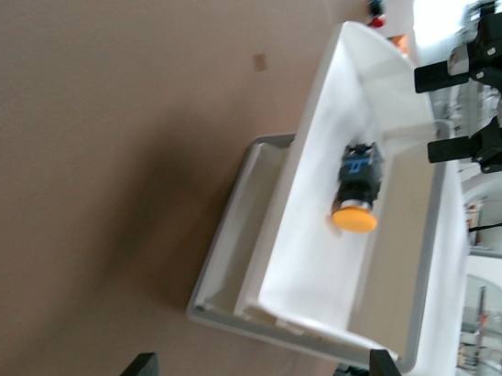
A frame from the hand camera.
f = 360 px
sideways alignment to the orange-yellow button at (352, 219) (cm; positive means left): -6.9
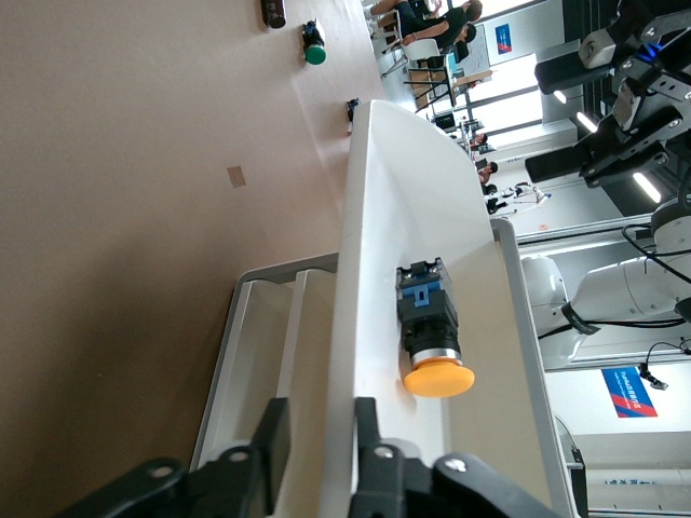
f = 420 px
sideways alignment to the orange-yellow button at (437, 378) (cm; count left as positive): -6.1
